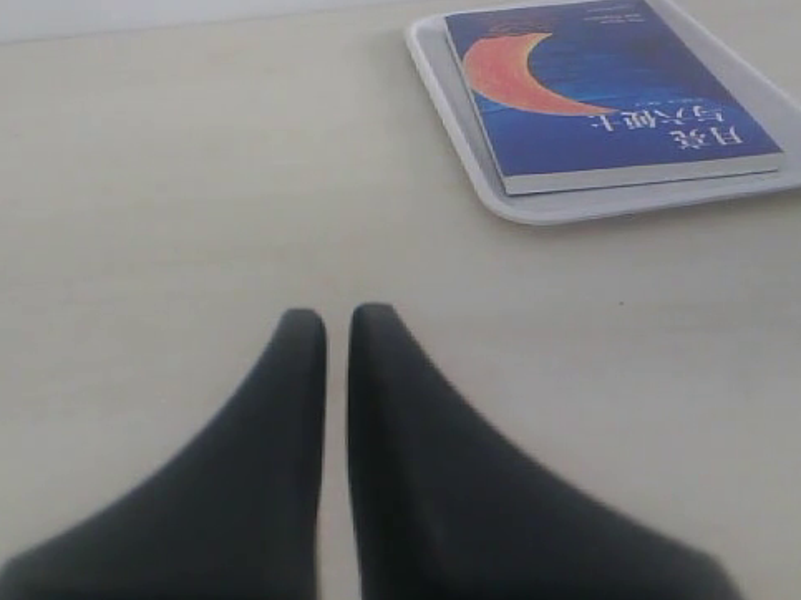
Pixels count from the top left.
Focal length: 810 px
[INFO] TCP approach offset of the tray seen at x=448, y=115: 38.3 centimetres
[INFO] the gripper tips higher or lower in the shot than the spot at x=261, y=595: higher
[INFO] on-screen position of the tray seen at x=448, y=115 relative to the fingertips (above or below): above
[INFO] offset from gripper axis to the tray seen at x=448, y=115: 6.7 centimetres right / 6.3 centimetres down
